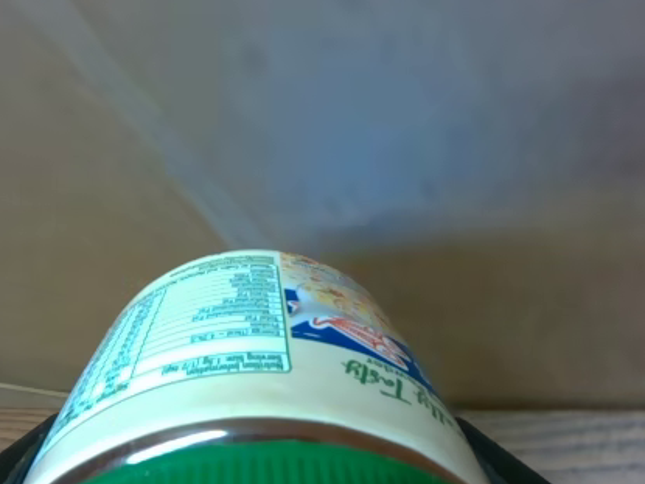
For a straight-on approach to the green-lidded tub at pixel column 238, row 385, what lateral and vertical repositioning does the gripper need first?

Left by 0.003 metres and up by 0.028 metres

Give the depth of the green-lidded tub at pixel column 238, row 385 relative to the camera.

Around 0.066 metres

